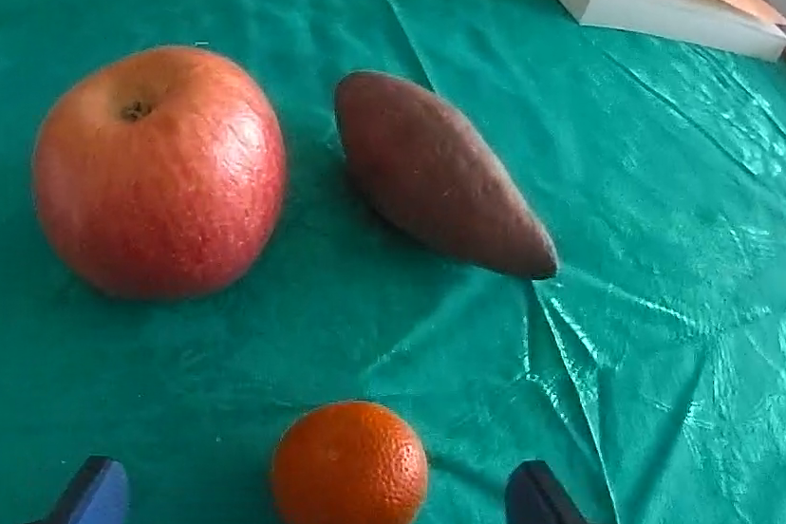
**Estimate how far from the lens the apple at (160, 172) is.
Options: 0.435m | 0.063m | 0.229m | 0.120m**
0.120m

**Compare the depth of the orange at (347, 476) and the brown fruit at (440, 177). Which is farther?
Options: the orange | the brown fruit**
the brown fruit

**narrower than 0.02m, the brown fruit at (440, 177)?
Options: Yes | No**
No

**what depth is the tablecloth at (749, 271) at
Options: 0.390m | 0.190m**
0.190m

